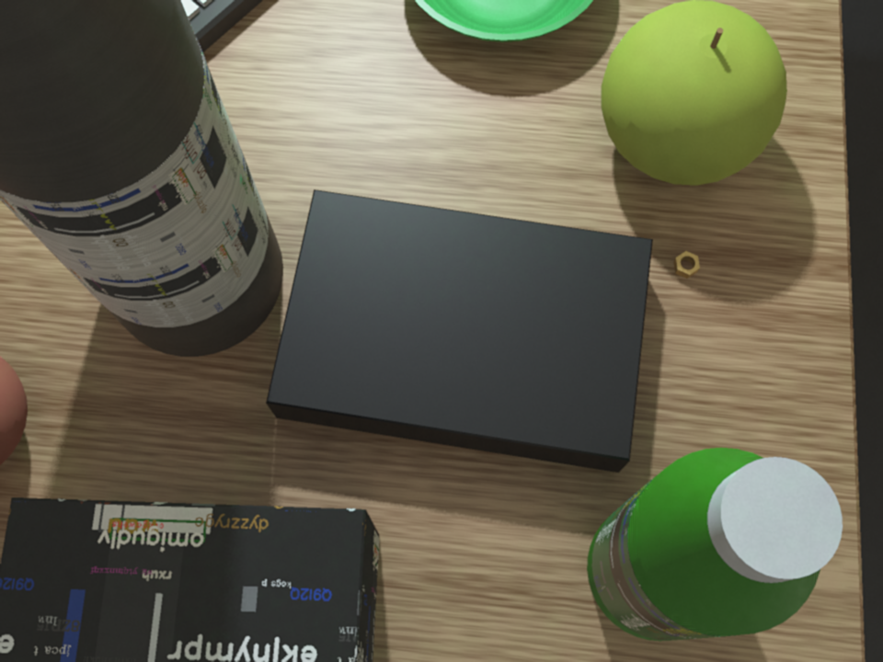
(1) For this image, determine the depth of the point at (x=121, y=506). Round it.
Solution: 33cm
(2) Is the box near (x=464, y=331) further back in the scene than the point at (x=2, y=80)? (yes/no)
Solution: yes
(3) How far off is the point at (x=220, y=302) from the nut near (x=689, y=258)? Round it.
Solution: 20cm
(4) If you stretched a string from the point at (x=749, y=77) straight to the bottle near (x=715, y=547), how long would it be? Round it.
Solution: 21cm
(5) Along the viewing direction, how far away is the nut near (x=689, y=258)? Round it.
Solution: 43cm
